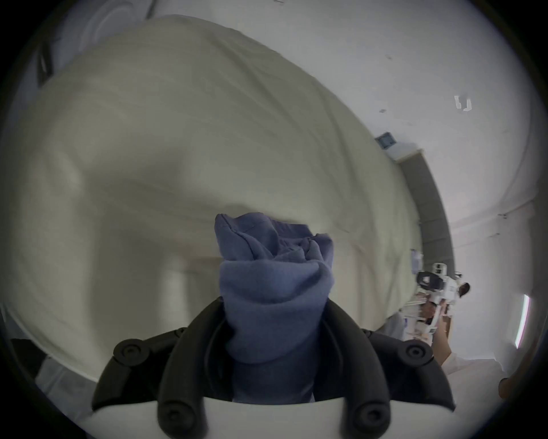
> How far is it from the spot at column 289, row 143 over to the spot at column 335, row 259? [cm]
21.4 centimetres
> Need depth of the spot at column 335, row 259 from the camera. [cm]
25.2 centimetres
> Kindly provide the distance between the spot at column 154, row 201 and the spot at column 399, row 265. [cm]
69.6 centimetres
> Guess how far the spot at column 289, row 143 is from the lens. [cm]
26.6 centimetres
> Depth estimate for the spot at column 304, row 171, please. [cm]
26.7 centimetres
> How do the spot at column 154, row 201 and the spot at column 186, row 106 compare, which is closer to the camera?
the spot at column 154, row 201
> How far is the spot at column 399, row 265 from me, looking through this camera? [cm]
47.1 centimetres
